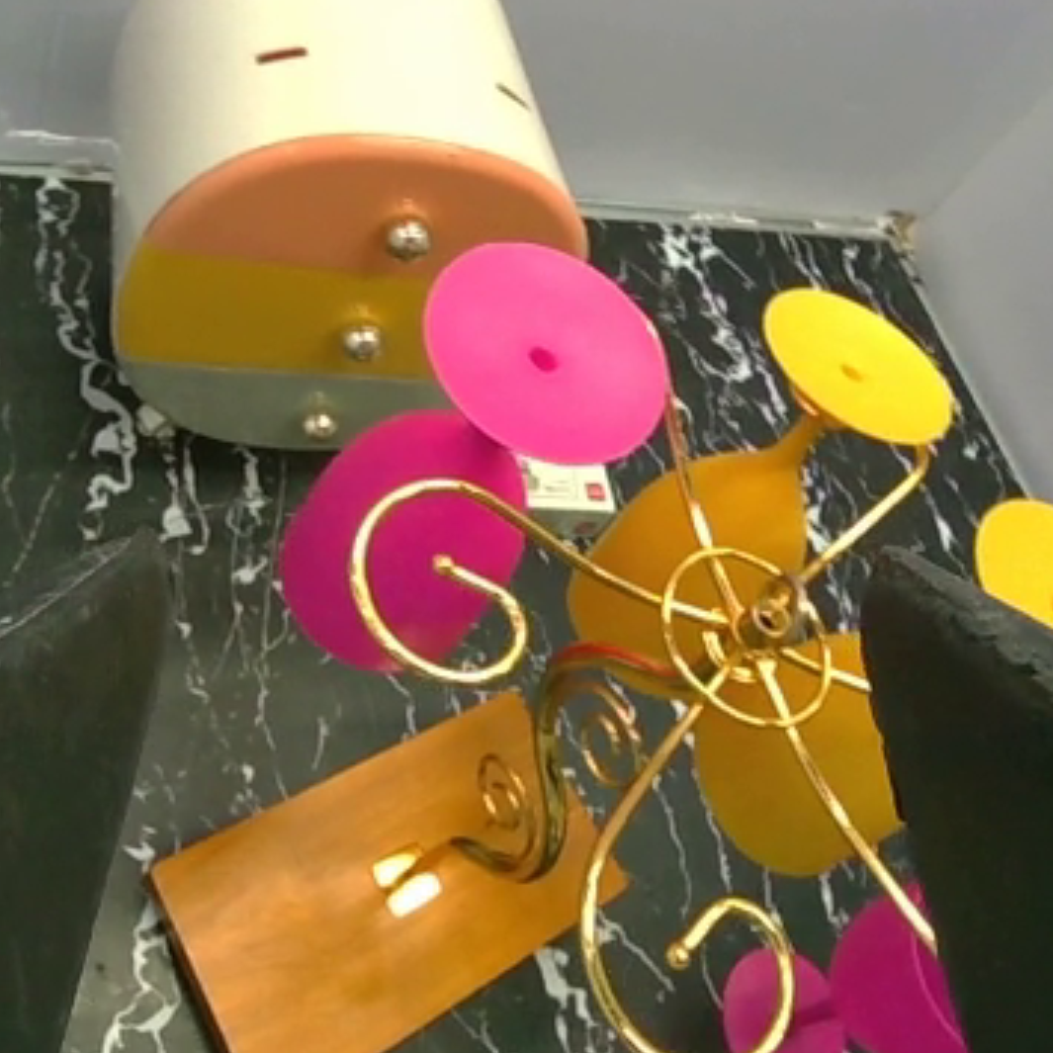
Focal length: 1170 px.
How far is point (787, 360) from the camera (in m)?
0.397
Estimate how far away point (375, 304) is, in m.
0.569
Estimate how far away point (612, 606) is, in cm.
48.5
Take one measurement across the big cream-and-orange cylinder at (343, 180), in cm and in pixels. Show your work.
Actual size ≈ 20.9 cm
Edge pixels: (117, 180), (562, 180)
Size in pixels = 562 - 117 = 445 px
